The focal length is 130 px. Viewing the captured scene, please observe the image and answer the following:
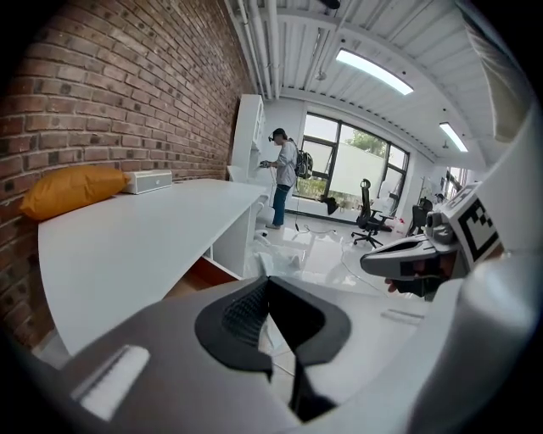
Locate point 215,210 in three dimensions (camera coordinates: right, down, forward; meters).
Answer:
(-0.152, -0.014, 0.363)

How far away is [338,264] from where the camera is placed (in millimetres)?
1412

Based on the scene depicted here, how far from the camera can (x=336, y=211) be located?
305.5 cm

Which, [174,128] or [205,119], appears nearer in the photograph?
[174,128]

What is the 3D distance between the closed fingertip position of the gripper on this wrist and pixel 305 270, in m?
1.325

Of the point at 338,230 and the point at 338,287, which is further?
the point at 338,230

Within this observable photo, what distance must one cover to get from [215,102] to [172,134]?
0.666 metres

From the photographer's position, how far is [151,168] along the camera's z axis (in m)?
0.550

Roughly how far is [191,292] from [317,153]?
346.6 centimetres

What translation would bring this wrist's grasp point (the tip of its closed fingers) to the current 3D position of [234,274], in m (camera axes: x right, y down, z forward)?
(-0.111, 0.131, 0.262)

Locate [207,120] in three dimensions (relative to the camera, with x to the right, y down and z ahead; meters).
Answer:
(-0.543, -0.857, 0.941)

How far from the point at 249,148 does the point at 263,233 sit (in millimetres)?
1162

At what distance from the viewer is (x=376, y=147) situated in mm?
2706

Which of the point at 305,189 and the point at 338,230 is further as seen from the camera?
the point at 305,189

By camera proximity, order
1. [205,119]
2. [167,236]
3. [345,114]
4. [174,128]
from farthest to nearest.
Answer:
[345,114] → [205,119] → [174,128] → [167,236]

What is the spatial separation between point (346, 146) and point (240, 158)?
9.460ft

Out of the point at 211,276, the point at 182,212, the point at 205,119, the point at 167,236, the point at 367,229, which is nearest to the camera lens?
the point at 167,236

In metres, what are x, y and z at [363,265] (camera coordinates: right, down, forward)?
(0.135, 0.071, 0.149)

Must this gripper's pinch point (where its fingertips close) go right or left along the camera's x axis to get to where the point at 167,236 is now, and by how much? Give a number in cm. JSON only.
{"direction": "left", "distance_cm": 19.2}

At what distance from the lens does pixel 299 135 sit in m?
2.566

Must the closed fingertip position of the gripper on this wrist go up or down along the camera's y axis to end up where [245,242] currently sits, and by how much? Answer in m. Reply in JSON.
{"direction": "down", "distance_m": 0.146}

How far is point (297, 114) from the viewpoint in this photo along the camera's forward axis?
241.8 centimetres

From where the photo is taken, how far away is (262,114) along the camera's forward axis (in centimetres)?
173.1

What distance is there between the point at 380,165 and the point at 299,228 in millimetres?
3195

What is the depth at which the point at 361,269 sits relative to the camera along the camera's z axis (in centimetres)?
134.9

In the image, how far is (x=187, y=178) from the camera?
2.975 ft

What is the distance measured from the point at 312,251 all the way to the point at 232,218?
1570mm
